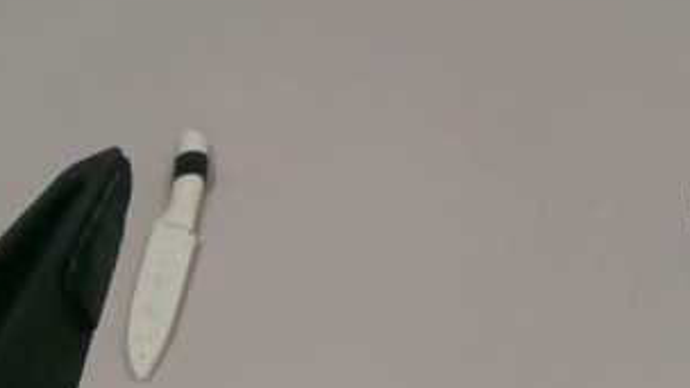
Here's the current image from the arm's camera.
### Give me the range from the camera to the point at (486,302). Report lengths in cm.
About 37.4 centimeters.

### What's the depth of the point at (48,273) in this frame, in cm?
About 9.1 centimeters.

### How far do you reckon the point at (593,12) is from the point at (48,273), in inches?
About 22.0 inches.

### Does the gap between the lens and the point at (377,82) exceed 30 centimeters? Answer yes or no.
Yes.

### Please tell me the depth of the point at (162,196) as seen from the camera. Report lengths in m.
About 0.440 meters.

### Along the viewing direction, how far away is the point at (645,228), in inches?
About 16.0 inches.

